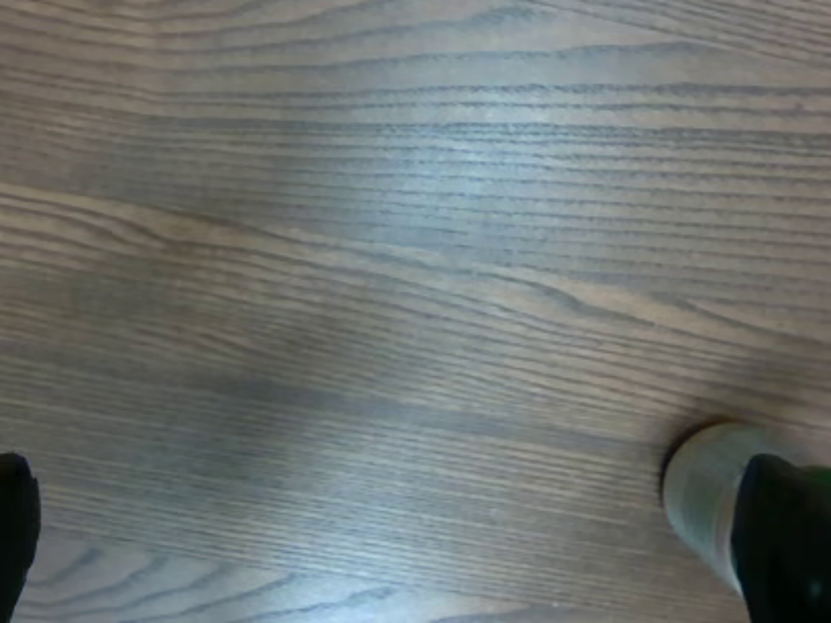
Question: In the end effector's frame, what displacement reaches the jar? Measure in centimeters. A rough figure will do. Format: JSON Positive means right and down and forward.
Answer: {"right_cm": 5, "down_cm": -1, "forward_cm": 0}

